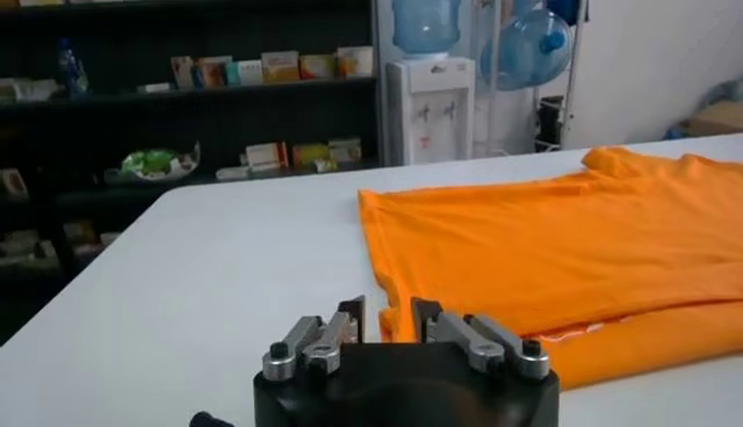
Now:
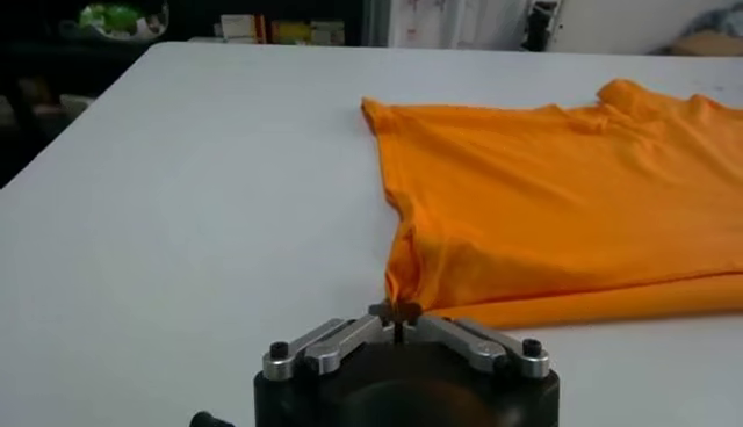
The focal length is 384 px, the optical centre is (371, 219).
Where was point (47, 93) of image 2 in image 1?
[91, 232]
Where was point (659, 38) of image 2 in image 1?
[675, 114]
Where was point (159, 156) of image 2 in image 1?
[139, 331]
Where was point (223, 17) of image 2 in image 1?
[248, 148]
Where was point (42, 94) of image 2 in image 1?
[87, 234]
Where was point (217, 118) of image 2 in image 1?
[214, 272]
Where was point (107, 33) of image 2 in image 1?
[144, 175]
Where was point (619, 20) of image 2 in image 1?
[628, 103]
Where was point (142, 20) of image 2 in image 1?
[175, 160]
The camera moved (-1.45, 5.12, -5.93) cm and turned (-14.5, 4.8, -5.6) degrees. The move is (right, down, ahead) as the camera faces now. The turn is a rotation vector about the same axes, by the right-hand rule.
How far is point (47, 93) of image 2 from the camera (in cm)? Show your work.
Match in image 1: (91, 232)
Lens distortion: small
With the camera's turn undone = (91, 232) rotated by (14.5, -4.8, 5.6) degrees = (32, 98)
Shift in x = 32 - 47 = -15 px
Pixels from centre = 32 - 371 = -339 px
Depth = (focal length · move right - pixels from centre · move ahead) / shift = (384 · (-1.45) - (-339) · (-5.93)) / (-15) = (-556.8 - 2010.27) / (-15) = -2567.07 / (-15) = 171.1 cm
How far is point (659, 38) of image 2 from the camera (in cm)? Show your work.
Match in image 1: (675, 114)
Lens distortion: small
With the camera's turn undone = (675, 114) rotated by (14.5, -4.8, 5.6) degrees = (665, 42)
Shift in x = 665 - 659 = 6 px, too small to triangulate
Estimated depth ≈ 198.7 cm
